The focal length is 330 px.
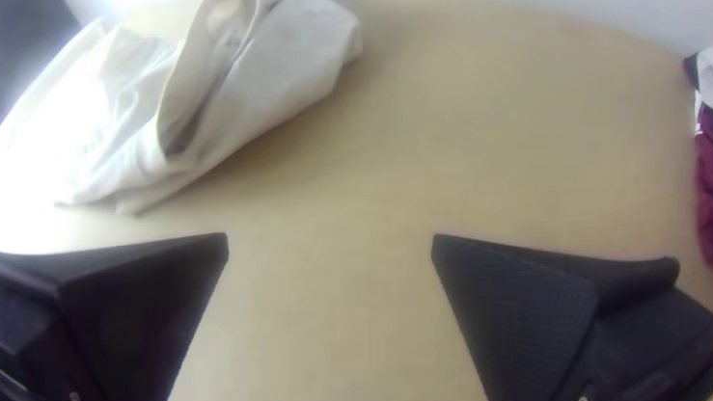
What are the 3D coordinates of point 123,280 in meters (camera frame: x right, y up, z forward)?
(-0.046, -0.018, 0.053)

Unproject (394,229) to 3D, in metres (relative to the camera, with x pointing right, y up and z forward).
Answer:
(0.024, -0.019, 0.213)

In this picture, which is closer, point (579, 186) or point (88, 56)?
point (579, 186)

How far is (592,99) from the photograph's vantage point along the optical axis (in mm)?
235

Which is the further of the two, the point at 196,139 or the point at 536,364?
the point at 196,139

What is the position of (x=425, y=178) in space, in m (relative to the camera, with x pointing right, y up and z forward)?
(0.048, 0.015, 0.229)

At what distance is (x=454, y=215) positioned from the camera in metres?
0.21

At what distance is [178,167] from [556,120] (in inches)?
11.82

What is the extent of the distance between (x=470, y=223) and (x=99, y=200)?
343 mm

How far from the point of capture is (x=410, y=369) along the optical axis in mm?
169

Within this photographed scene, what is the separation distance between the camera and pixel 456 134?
242 millimetres

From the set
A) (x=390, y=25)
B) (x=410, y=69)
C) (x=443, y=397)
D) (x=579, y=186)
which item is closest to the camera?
(x=443, y=397)

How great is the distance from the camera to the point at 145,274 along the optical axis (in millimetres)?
60

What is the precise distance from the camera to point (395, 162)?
239 mm

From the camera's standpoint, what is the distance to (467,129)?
0.24 m

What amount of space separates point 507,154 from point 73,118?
0.59 m

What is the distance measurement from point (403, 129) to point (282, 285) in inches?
5.75

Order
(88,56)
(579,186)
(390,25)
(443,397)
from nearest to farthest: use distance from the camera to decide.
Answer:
(443,397) → (579,186) → (390,25) → (88,56)

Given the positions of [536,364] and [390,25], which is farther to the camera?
[390,25]

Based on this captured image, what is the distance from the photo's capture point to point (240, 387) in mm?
173

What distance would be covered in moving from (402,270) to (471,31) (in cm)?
25.9

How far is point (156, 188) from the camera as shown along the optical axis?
0.24 metres
